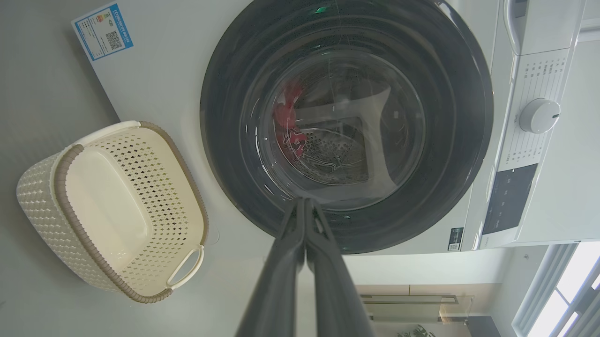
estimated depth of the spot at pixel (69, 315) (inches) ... 13.9
